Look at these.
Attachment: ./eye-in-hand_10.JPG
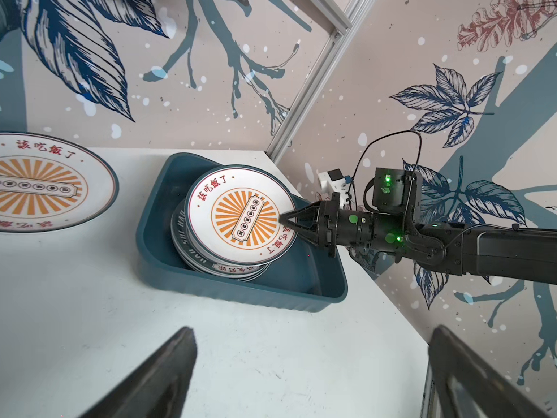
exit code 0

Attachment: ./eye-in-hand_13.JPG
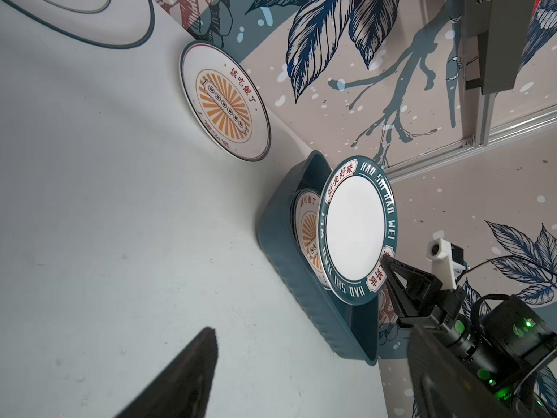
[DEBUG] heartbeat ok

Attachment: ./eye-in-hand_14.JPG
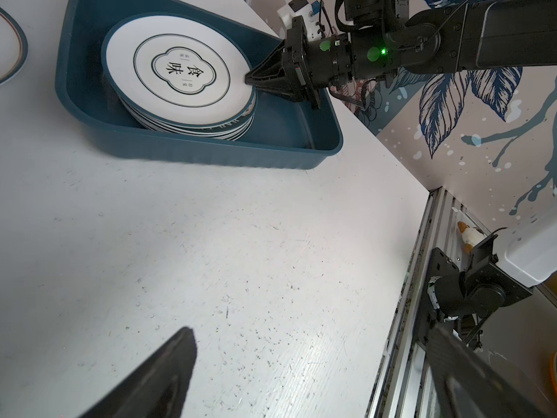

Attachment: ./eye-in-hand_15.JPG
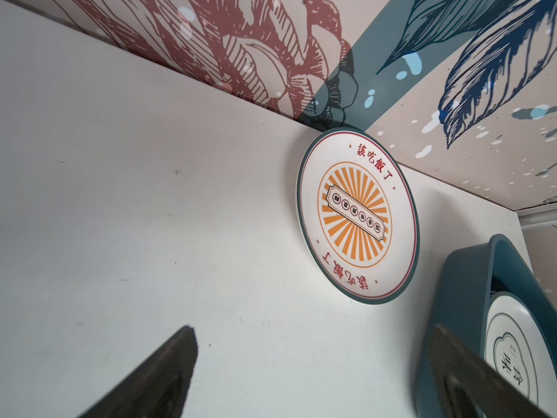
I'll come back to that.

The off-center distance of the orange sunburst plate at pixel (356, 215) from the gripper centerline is 5.3 cm right.
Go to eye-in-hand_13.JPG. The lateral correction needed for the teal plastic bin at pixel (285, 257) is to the left.
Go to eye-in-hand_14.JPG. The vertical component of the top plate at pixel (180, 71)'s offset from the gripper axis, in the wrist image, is 8.4 cm up.
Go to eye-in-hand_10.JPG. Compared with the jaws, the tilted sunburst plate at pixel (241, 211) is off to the left.
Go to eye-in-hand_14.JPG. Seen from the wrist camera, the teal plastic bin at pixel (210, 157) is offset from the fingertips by 13.0 cm left.
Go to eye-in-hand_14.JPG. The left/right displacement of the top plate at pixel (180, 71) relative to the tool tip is 17.8 cm left.
